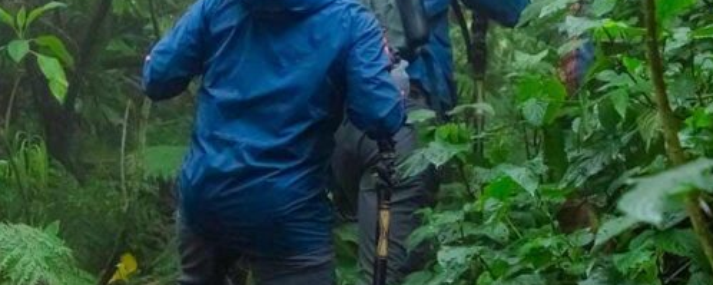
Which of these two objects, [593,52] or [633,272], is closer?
[633,272]

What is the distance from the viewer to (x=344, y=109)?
5478 mm

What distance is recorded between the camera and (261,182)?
520 centimetres

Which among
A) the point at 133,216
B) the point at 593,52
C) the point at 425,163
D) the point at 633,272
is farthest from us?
the point at 133,216

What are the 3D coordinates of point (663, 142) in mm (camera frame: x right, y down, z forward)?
(811, 0, 4103)

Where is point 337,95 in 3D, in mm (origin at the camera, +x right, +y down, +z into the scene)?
(-71, -171, 5408)

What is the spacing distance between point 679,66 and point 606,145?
359 millimetres

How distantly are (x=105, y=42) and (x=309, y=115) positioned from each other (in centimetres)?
258

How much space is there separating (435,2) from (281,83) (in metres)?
1.45

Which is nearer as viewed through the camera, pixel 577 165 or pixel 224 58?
pixel 577 165

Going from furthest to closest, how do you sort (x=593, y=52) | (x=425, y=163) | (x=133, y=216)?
(x=133, y=216)
(x=593, y=52)
(x=425, y=163)

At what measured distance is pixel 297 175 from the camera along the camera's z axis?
17.2 ft

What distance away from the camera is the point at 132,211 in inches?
284

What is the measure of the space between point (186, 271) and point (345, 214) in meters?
1.29

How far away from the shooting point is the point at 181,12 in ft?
25.5

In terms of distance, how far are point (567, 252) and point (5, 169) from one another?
10.4ft

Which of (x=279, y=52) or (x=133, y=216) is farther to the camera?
(x=133, y=216)

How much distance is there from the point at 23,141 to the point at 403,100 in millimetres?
2706

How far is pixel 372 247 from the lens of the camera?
6035 mm

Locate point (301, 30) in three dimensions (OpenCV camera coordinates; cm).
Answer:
(-20, -40, 531)

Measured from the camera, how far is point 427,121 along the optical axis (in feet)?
19.5

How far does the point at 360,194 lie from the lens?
623 centimetres

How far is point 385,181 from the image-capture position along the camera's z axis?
17.9 ft
